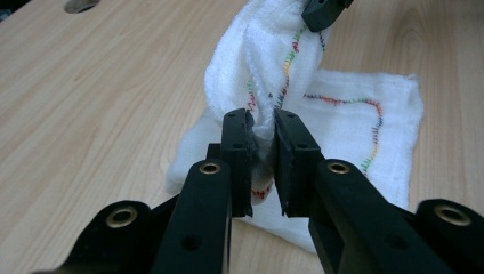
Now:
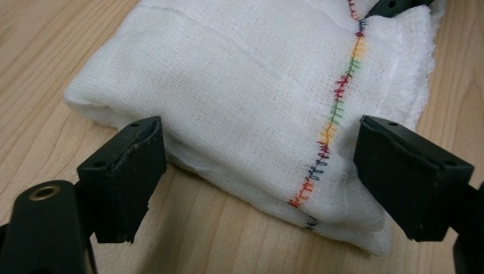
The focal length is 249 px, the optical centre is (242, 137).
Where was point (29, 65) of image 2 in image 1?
[109, 150]
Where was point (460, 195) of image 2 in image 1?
on the gripper
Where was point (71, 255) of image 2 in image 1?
on the gripper
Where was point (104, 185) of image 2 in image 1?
on the gripper
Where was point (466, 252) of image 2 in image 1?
on the gripper
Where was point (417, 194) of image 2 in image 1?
on the gripper
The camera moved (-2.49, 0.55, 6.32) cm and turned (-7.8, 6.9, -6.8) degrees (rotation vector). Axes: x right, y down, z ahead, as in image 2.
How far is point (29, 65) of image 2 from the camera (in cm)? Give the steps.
Match in image 1: (109, 150)
Lens distortion: small
With the camera's turn undone = (109, 150) rotated by (7.8, -6.9, 6.8) degrees = (68, 97)
Disparity in x = 68 - 29 = 39 px
Pixels from centre = 68 - 242 = -174 px
Depth = (focal length * move right - pixels from centre * move ahead) / disparity = (249 * (-2.49) - (-174) * 6.32) / 39 = (-620.01 - (-1099.68)) / 39 = 479.67 / 39 = 12.3 cm
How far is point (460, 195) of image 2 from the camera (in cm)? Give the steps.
Match in image 1: it moves with the camera, so can't triangulate
Estimated depth ~ 5.8 cm
